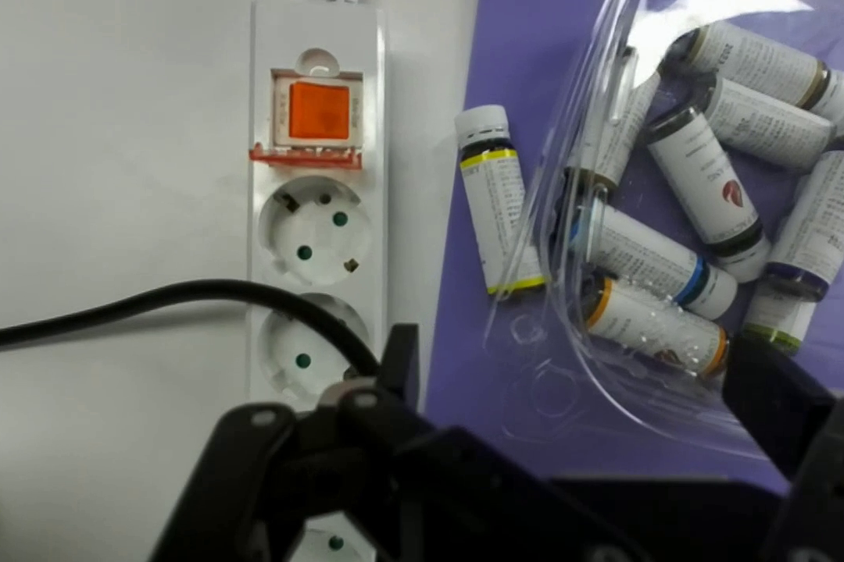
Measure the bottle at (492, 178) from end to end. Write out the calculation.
Actual size ≈ 7.5 cm
Edge pixels: (477, 107), (516, 290)
Apparent size = √((516 − 477)² + (290 − 107)²) = 187 px
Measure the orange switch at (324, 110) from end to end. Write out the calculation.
Actual size ≈ 2.1 cm
Edge pixels: (290, 110), (349, 111)
Apparent size = √((349 − 290)² + (111 − 110)²) = 59 px
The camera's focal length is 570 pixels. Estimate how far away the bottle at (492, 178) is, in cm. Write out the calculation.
Distance = focal length × actual size ÷ apparent size = 570 × 7.5 ÷ 187 = 22.9 cm
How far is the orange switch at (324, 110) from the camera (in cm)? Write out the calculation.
Distance = focal length × actual size ÷ apparent size = 570 × 2.1 ÷ 59 = 20.3 cm
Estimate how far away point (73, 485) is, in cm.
23.6
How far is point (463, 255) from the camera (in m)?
0.250
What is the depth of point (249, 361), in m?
0.205
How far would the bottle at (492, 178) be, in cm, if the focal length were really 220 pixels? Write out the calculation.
Distance = focal length × actual size ÷ apparent size = 220 × 7.5 ÷ 187 = 8.8 cm
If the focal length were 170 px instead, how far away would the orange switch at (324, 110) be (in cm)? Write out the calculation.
Distance = focal length × actual size ÷ apparent size = 170 × 2.1 ÷ 59 = 6.1 cm
